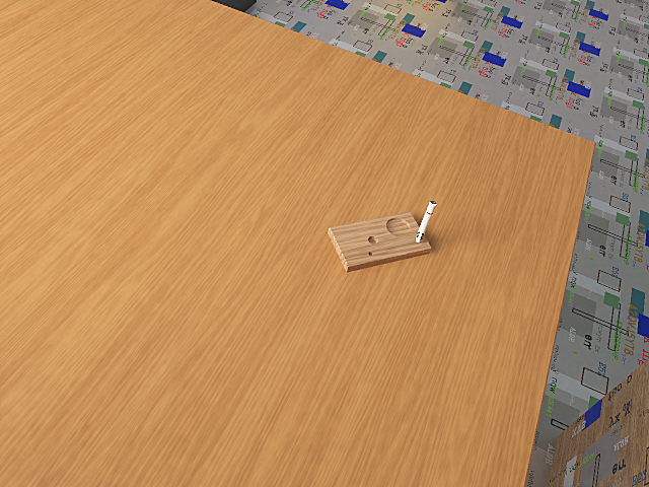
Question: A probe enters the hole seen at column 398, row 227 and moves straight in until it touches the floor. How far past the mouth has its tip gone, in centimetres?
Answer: 0.4

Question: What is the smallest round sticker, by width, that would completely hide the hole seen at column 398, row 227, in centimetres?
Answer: 2.9

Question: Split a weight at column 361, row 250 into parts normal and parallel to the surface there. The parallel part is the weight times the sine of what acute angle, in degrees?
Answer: 0

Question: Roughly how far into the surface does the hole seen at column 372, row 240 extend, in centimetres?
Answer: 0.5

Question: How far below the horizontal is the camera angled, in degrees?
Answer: 50

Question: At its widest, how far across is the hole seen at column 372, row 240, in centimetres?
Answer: 1.1

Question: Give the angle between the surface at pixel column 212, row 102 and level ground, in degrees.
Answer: 0

